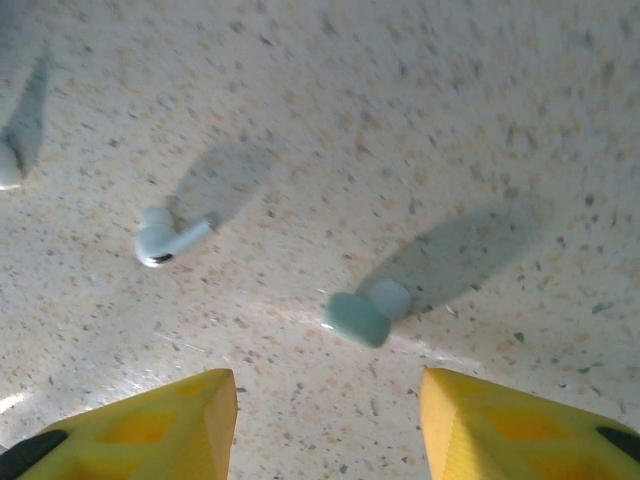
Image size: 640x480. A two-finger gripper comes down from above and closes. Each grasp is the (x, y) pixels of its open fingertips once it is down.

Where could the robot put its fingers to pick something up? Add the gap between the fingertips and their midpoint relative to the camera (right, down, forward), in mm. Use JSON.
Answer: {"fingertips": [[110, 189], [248, 291]], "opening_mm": 73, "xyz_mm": [-55, -3, 147]}

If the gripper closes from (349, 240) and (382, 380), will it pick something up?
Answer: Yes

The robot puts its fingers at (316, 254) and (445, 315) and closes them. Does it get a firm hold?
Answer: No

